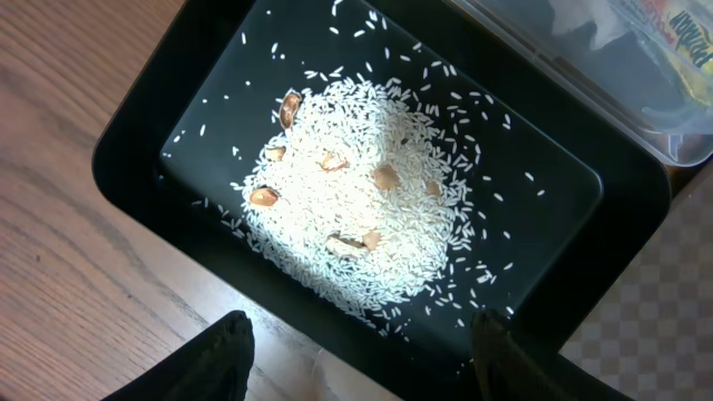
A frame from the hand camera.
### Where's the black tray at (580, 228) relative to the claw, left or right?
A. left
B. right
B

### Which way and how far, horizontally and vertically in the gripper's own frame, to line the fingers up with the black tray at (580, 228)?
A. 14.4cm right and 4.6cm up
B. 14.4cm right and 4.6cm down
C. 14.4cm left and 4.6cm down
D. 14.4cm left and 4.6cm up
B

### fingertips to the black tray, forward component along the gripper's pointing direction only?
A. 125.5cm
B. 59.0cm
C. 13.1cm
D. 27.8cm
C

